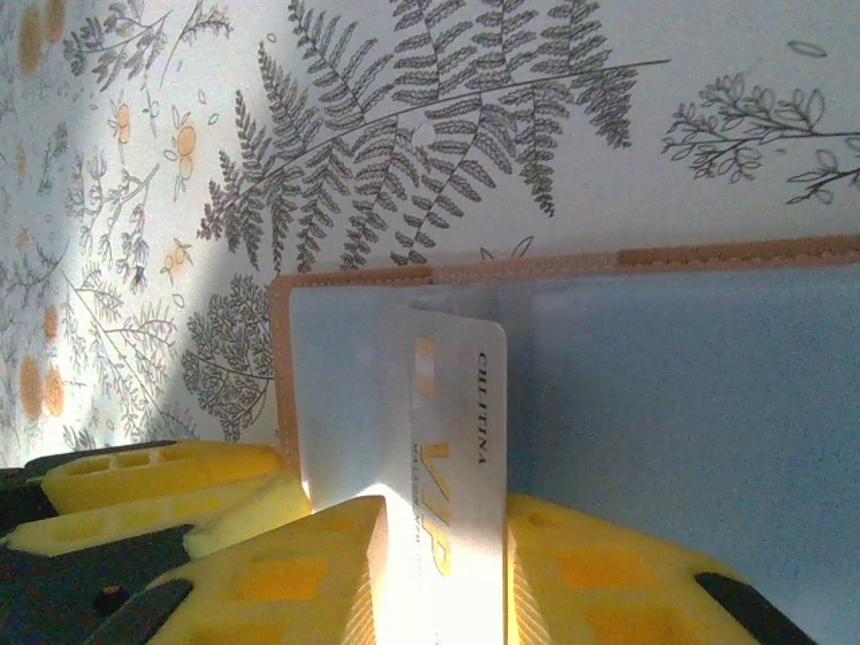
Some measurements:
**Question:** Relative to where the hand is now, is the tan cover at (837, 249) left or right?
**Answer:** right

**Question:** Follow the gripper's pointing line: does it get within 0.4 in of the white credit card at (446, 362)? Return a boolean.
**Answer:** False

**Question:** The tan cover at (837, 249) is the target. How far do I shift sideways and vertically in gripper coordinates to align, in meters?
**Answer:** right: 0.062, up: 0.048

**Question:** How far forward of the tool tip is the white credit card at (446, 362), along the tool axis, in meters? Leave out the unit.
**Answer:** 0.019

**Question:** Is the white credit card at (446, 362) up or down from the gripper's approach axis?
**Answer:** up

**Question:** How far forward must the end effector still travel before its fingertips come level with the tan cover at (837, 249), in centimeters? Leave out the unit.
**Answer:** 0.9

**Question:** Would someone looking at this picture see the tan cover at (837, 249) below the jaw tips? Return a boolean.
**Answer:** False

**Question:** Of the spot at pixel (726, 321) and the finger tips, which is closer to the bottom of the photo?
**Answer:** The finger tips

